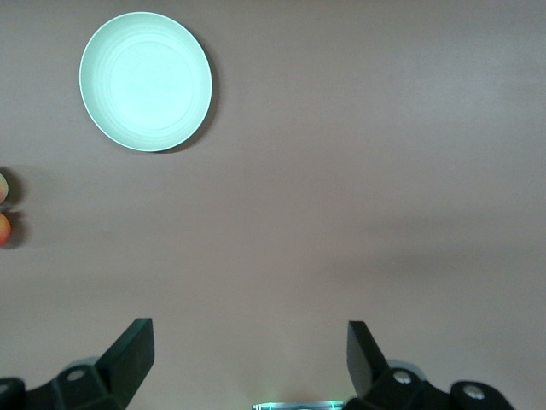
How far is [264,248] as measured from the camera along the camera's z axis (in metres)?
0.63

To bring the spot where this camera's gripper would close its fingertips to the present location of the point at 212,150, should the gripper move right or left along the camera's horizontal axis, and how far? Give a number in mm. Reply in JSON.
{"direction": "left", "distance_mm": 103}

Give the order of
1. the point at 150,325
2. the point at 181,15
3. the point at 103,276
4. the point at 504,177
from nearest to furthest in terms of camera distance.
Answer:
the point at 150,325, the point at 181,15, the point at 504,177, the point at 103,276

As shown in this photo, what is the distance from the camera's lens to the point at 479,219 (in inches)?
24.27

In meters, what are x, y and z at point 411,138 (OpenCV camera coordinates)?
(0.246, -0.122, 0.592)

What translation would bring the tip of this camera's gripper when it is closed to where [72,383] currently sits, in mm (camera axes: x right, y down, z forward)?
(-52, -5, -63)

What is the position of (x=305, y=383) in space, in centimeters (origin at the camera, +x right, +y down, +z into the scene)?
(6.4, 36.9, 68.5)

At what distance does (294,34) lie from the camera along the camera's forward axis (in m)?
0.56

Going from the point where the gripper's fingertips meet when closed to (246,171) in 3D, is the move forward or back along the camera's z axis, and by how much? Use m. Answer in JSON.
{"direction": "forward", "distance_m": 0.444}

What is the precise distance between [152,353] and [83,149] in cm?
56.8

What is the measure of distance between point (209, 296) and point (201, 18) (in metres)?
0.51

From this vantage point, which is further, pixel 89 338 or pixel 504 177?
pixel 89 338

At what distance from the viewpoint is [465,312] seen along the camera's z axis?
0.65 metres

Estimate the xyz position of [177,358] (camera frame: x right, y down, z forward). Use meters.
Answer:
(-0.201, 0.314, 0.679)

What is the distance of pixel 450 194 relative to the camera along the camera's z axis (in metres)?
0.61

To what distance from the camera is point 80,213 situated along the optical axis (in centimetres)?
62.6

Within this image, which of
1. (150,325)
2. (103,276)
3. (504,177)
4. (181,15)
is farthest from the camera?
(103,276)

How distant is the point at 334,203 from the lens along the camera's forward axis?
24.24 inches

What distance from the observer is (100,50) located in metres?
0.56

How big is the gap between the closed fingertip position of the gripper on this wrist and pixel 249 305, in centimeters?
51.1

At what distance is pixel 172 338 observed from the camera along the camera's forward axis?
0.67 meters

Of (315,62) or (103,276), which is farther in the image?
(103,276)

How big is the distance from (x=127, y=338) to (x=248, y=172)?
19.40 inches

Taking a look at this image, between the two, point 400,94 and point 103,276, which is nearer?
point 400,94

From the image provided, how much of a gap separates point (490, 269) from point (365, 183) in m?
0.30

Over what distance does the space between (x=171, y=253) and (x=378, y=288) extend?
16.11 inches

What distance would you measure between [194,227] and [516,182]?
0.60 metres
